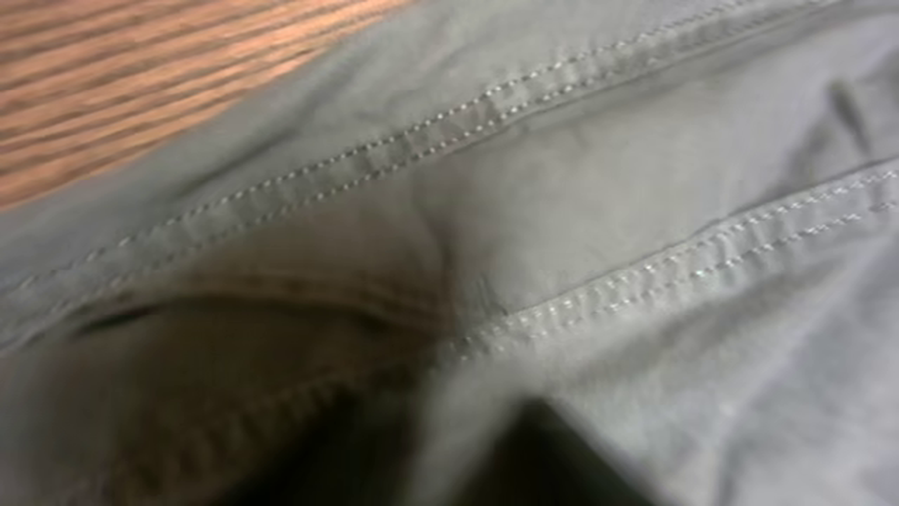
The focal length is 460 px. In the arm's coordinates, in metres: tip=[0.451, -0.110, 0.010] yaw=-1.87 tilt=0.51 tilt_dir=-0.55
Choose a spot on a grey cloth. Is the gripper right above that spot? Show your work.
Grey cloth: at (551, 203)
Going straight down, the gripper lands at: (437, 392)
Error right in the image ≈ 0.029 m
Error up in the image ≈ 0.049 m
Image right, in the arm's axes = (cos(yaw), sin(yaw)) = (cos(-1.87), sin(-1.87)) = (-0.295, -0.956)
Image up, in the arm's axes = (-sin(yaw), cos(yaw)) = (0.956, -0.295)
Move = error right × image right + error up × image up = 0.029 × (-0.295, -0.956) + 0.049 × (0.956, -0.295) = (0.038, -0.042) m
Goal = tip + move = (0.451, -0.110) + (0.038, -0.042) = (0.489, -0.152) m
Length of the move = √(0.038² + (-0.042)²) = 0.057 m
Lined up (within 0.02 m)? 0.057 ≥ 0.02, so no
